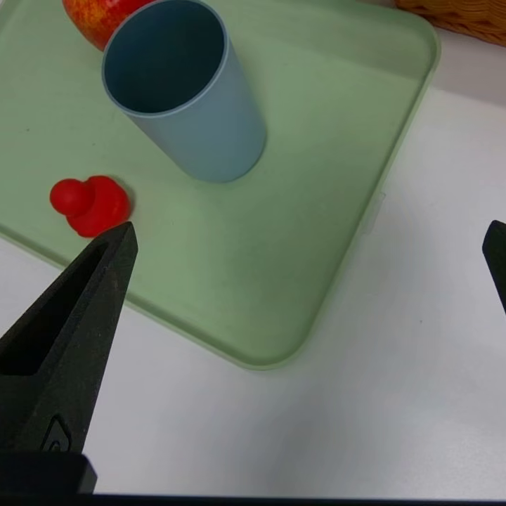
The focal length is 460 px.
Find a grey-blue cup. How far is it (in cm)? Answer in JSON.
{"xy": [176, 86], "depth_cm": 29.7}
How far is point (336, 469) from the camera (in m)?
0.268
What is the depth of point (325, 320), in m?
0.291
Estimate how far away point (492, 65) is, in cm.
31.0
